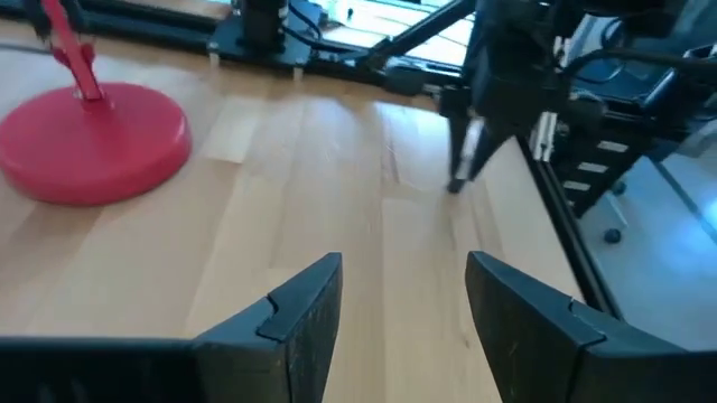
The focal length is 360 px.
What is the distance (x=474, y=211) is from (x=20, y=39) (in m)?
0.562

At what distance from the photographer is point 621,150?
562 mm

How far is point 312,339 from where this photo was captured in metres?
0.074

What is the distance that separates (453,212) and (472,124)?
9.1 centimetres

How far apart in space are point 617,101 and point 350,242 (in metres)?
0.513

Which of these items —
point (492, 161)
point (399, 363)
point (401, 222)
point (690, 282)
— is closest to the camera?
point (399, 363)

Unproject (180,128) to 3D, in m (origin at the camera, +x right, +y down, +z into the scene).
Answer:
(-0.172, -0.073, 0.343)

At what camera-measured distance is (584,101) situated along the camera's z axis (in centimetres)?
29.0

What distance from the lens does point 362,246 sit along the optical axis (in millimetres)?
321

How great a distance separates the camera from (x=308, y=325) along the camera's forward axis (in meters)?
0.071

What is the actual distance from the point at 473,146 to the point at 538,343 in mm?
303

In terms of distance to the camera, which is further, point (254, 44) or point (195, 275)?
point (254, 44)

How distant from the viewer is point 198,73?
45.1 cm

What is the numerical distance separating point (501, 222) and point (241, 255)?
256 mm

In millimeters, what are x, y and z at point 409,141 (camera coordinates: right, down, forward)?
(58, -77, 437)

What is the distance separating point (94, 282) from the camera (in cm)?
25.6

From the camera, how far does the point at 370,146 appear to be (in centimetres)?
41.8

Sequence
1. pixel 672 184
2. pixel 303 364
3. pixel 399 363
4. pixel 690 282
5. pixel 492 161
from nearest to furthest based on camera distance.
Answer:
pixel 303 364, pixel 399 363, pixel 492 161, pixel 690 282, pixel 672 184

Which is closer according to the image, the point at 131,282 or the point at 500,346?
the point at 500,346

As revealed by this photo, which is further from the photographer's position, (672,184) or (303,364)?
(672,184)

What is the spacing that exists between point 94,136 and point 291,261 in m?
0.205

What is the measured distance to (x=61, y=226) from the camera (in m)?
0.279

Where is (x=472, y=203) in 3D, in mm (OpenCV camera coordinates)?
(117, -2, 385)
